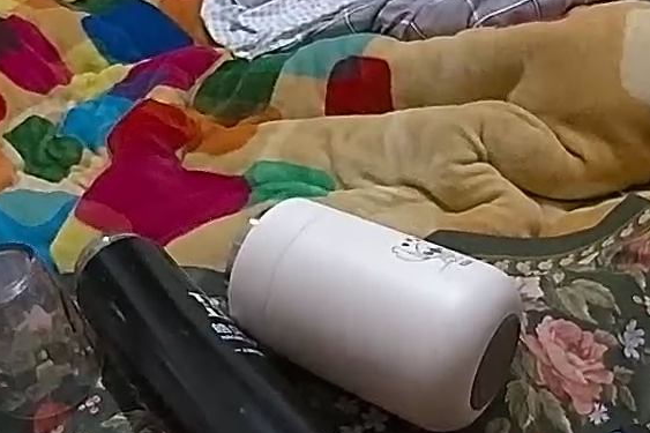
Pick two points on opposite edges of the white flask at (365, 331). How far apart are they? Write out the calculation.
Actual span ~ 7.8 cm
Edge pixels: (345, 389), (400, 232)
Apparent span = sqrt((400 - 345)**2 + (389 - 232)**2) = 166 px
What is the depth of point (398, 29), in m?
0.83
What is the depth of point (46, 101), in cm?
91.5
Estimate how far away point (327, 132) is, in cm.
74.7
